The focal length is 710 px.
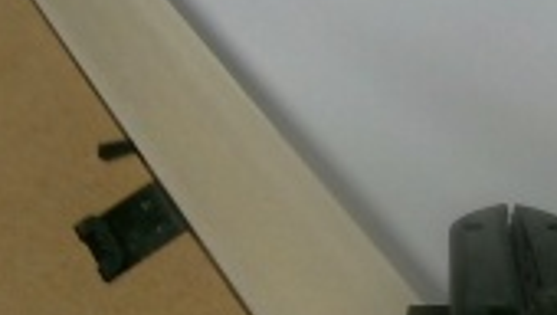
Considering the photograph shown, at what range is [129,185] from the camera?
0.164m

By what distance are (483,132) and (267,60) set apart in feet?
0.182

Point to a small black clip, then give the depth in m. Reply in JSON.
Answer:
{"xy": [132, 234], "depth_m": 0.157}

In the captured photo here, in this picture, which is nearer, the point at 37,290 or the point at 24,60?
the point at 37,290

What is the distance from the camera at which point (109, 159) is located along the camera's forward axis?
17.0 centimetres

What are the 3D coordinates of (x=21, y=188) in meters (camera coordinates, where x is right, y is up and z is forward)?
(-0.055, -0.008, 0.171)

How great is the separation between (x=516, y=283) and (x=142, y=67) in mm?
120

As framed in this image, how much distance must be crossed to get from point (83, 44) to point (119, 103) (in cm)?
2.2

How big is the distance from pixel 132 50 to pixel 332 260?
77mm

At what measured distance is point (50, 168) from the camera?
0.172m

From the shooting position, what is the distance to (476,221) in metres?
0.102

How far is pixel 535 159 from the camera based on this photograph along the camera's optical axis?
141 mm

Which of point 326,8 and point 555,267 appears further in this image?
point 326,8

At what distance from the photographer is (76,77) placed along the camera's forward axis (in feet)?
0.607

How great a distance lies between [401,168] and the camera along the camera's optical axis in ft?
0.488

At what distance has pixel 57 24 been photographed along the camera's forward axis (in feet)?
0.640

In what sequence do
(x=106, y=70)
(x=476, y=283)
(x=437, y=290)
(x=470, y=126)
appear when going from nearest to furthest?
(x=476, y=283) < (x=437, y=290) < (x=470, y=126) < (x=106, y=70)

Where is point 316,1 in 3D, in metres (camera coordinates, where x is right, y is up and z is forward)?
(0.010, 0.038, 0.182)
